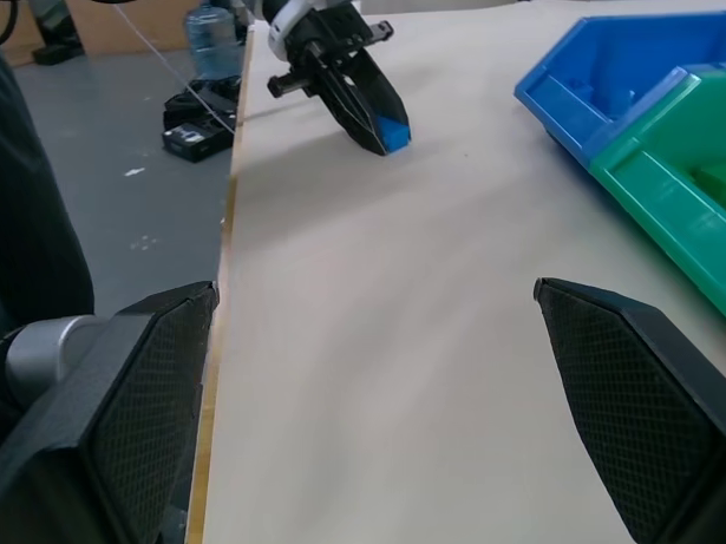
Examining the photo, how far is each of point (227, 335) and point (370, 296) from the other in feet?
0.227

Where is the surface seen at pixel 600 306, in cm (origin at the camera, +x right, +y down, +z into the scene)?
(4.0, 0.6, 8.0)

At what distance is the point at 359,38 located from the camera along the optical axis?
0.321 meters

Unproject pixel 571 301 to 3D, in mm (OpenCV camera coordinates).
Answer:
(40, 6, 89)

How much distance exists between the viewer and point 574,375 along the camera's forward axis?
8.8 centimetres

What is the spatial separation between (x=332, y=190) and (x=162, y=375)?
0.795ft

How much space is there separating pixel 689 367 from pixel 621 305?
0.58 inches

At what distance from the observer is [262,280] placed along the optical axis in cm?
24.0

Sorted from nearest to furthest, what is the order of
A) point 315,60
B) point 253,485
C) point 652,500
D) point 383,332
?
point 652,500
point 253,485
point 383,332
point 315,60

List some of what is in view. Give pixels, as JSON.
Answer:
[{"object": "water bottle", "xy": [208, 33]}]

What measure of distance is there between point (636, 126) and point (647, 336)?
8.81 inches

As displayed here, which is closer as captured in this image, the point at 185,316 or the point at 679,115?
the point at 185,316

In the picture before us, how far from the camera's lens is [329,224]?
0.276 m

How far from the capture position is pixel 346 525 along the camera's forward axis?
149mm

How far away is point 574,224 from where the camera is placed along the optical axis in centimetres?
26.3

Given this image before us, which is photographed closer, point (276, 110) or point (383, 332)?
point (383, 332)

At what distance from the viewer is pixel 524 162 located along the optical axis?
31.9 centimetres

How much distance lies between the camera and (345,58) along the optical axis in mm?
329
